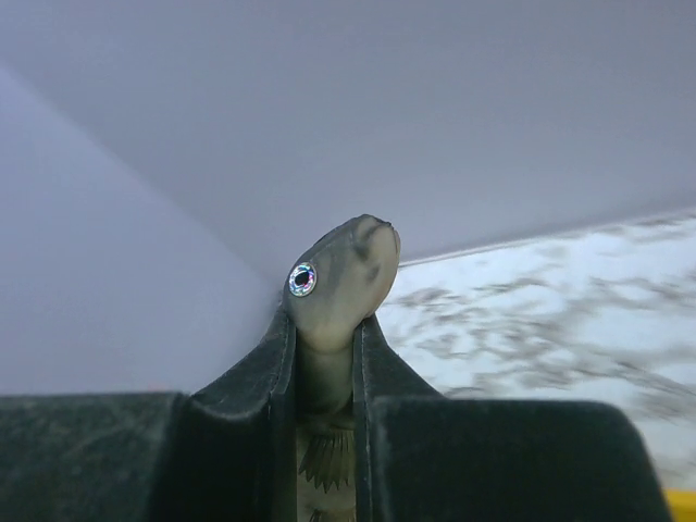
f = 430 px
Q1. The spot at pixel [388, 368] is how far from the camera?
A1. about 3.6 inches

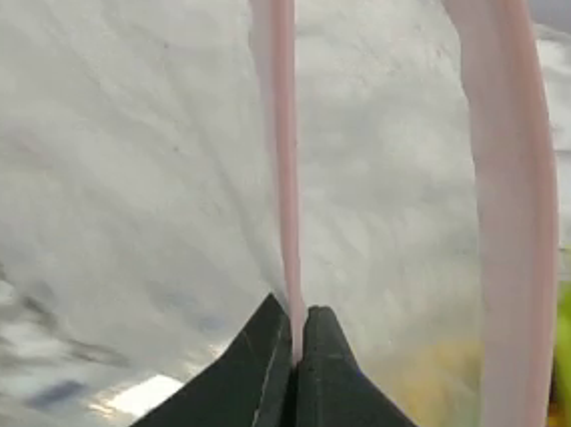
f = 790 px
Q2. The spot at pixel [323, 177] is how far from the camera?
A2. about 25.5 inches

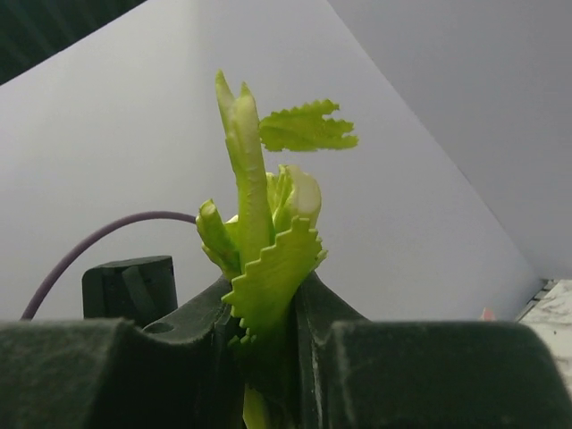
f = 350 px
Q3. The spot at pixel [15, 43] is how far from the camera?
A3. about 83.5 inches

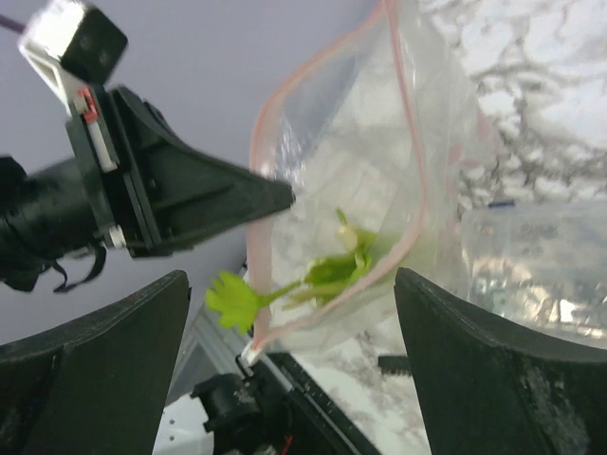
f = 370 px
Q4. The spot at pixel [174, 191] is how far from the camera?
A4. about 8.7 inches

